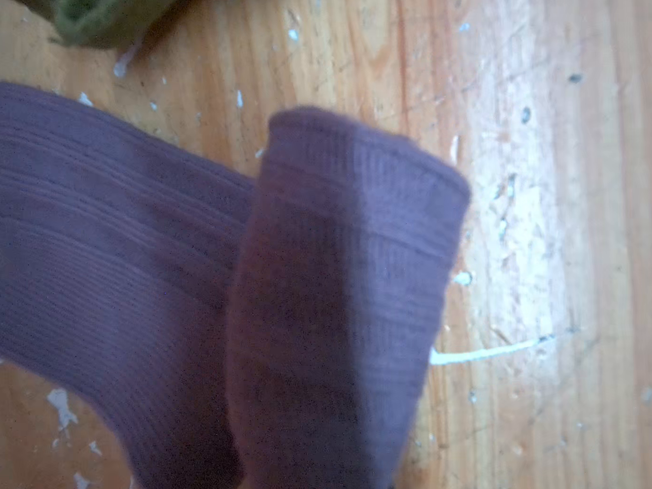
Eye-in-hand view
**Question:** Compared with the surface at <10, 384>, is the surface at <508, 362> closer to the camera?
**Answer:** yep

**Question:** I'd like the distance from the camera to the purple sock at pixel <108, 270>. Answer in inches. A rough figure will do. Reply in plain English.
**Answer:** That's 4 inches.

**Question:** Give the depth of the surface at <479, 97> relative to the camera. Answer in inches. A rough figure will do. Reply in plain English.
**Answer:** It's roughly 3 inches from the lens.

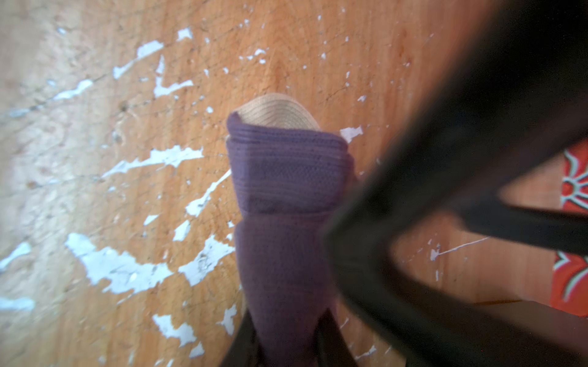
**Question:** Compared with the surface at <481, 284>, is the surface at <177, 172> closer to the camera?
**Answer:** yep

**Question:** I'd like the distance from the camera to the surface at <162, 85>. Answer in inches. A rough figure will do. Reply in plain English.
**Answer:** That's 4 inches.

**Question:** Give the depth of the surface at <82, 68> relative to the camera. Answer in inches. A rough figure will do. Reply in plain English.
**Answer:** It's roughly 3 inches from the lens.

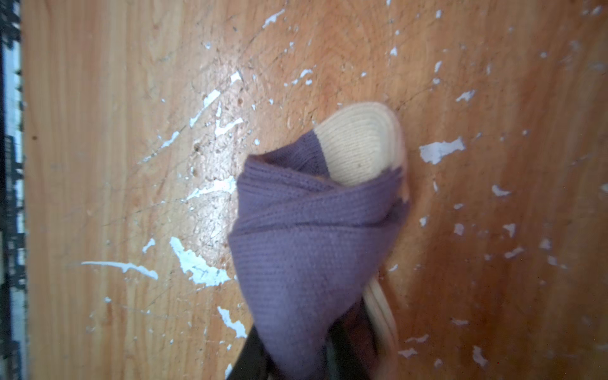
**Question:** Compared with the surface at <544, 221>, is the surface at <53, 362> closer to the camera?
**Answer:** nope

**Question:** I'd like the distance from the camera to the surface at <135, 60>. Answer in inches. A rough figure will do. Reply in plain English.
**Answer:** That's 4 inches.

**Question:** Give the depth of the surface at <499, 260> relative to the camera. Answer in inches. A rough figure will do. Reply in plain English.
**Answer:** It's roughly 4 inches from the lens.

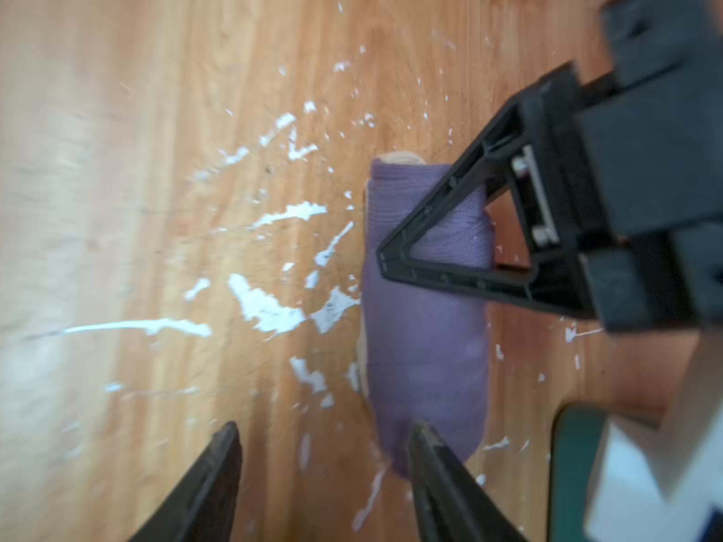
**Question:** Compared with the surface at <625, 305>, is the surface at <199, 395> closer to the camera?
**Answer:** nope

**Question:** I'd like the distance from the camera to the scuffed wooden table at pixel <91, 235>. Answer in inches. A rough figure will do. Reply in plain English.
**Answer:** That's 4 inches.

**Question:** Give the depth of the purple ribbed fabric sock at pixel <424, 305> relative to the camera. Answer in inches. A rough figure will do. Reply in plain English.
**Answer:** It's roughly 5 inches from the lens.

